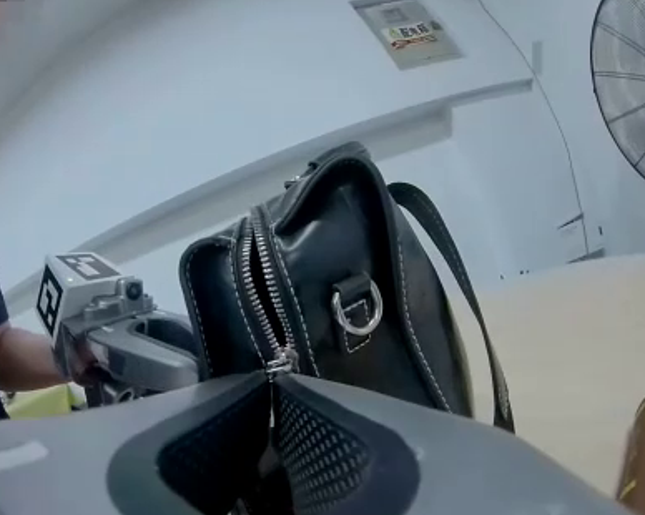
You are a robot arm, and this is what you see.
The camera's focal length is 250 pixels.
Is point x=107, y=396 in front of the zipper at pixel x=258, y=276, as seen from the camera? No.
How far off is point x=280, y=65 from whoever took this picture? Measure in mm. Approximately 1016 millimeters.
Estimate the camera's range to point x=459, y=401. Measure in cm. Estimated at 12.9 centimeters.
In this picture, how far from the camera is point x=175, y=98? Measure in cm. That's 97.9 centimeters.
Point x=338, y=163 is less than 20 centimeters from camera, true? Yes.
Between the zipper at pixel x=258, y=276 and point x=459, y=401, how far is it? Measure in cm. Close to 13.3 centimeters.
